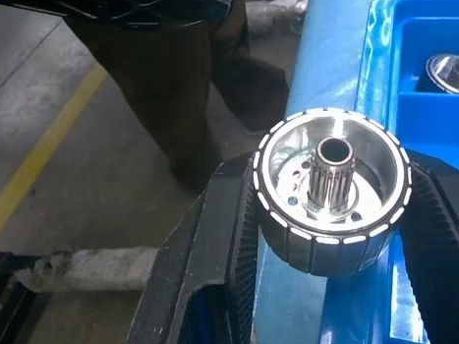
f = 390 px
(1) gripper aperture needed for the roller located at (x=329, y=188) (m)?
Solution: ~0.033 m
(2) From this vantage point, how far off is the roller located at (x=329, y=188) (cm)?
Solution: ~8.3 cm
